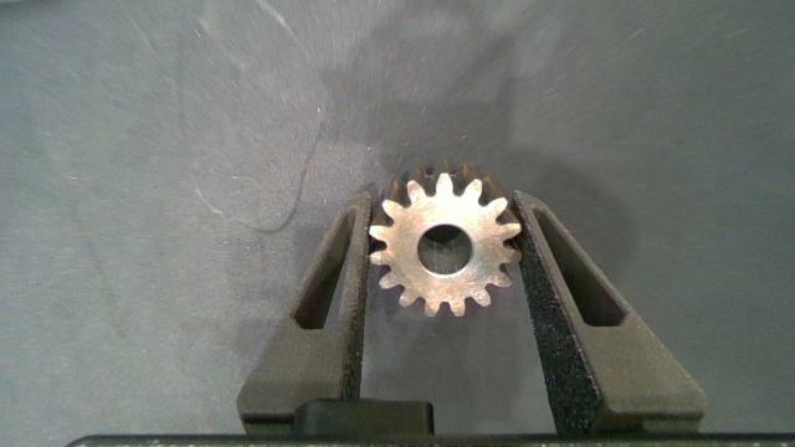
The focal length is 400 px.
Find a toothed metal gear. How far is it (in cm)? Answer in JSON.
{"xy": [445, 255], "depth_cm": 11.9}
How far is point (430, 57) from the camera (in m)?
0.123
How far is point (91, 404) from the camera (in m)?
0.177
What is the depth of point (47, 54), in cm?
13.0
